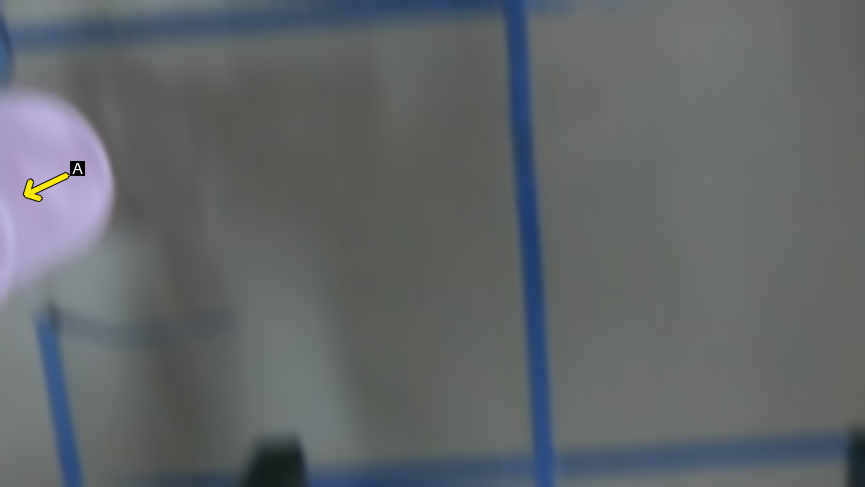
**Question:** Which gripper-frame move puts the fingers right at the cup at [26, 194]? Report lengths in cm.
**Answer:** left 20.4 / up 1.3 / forward 19.8

